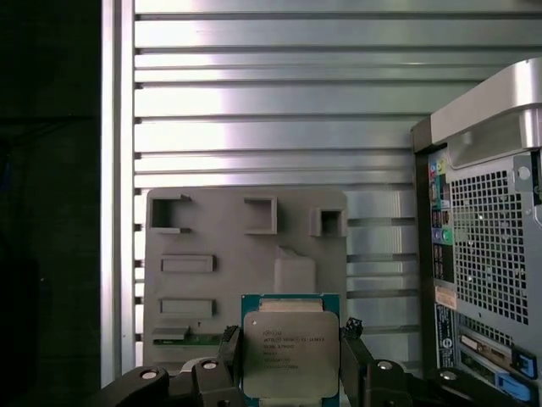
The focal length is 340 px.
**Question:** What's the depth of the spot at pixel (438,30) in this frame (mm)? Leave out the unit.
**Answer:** 384

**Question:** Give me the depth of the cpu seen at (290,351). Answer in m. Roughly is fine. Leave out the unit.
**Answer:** 0.15

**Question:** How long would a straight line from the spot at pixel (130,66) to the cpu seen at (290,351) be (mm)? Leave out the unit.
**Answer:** 361

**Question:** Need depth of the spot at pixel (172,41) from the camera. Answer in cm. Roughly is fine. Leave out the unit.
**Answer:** 38

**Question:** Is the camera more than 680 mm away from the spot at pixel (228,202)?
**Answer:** No

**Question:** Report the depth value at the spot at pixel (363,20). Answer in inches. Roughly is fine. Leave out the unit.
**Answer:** 15

